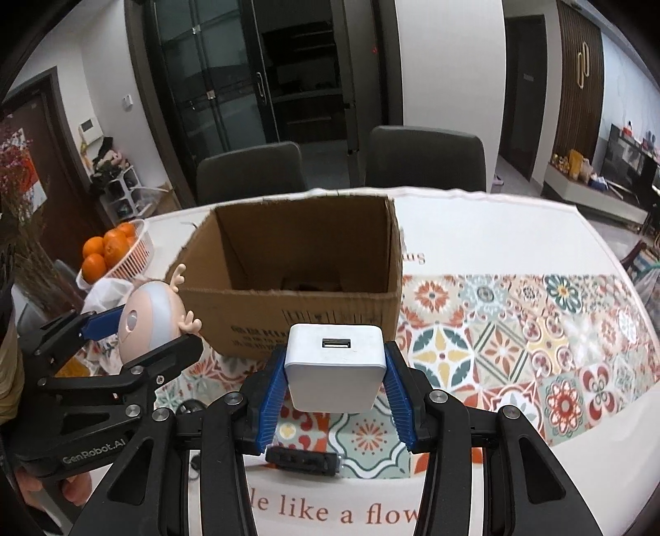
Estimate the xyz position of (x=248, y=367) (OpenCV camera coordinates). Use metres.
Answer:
(-0.113, 0.111, 0.312)

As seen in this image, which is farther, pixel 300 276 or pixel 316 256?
pixel 300 276

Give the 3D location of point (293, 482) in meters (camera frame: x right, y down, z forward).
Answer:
(-0.043, 0.213, 0.210)

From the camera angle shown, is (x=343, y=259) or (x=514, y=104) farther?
(x=514, y=104)

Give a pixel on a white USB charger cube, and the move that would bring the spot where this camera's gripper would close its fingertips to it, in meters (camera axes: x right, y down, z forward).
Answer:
(335, 371), offset (-0.001, 0.000, -0.028)

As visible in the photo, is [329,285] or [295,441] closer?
[295,441]

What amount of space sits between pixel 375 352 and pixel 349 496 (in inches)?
8.35

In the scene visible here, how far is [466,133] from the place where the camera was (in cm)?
61.0

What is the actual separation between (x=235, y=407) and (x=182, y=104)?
1.845 m

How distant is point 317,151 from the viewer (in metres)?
2.802

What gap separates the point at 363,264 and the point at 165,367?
0.939ft

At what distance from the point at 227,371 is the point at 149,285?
0.221m

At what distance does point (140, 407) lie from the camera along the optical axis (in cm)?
6.8

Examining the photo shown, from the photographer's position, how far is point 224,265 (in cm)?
33.6

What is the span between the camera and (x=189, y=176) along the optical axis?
151.9 cm

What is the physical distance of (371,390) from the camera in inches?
4.45

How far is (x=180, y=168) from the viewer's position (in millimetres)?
1442

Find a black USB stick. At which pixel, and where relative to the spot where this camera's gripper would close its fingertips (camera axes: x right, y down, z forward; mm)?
[303,458], offset (-29, 126, 65)

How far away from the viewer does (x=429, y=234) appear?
0.451 m
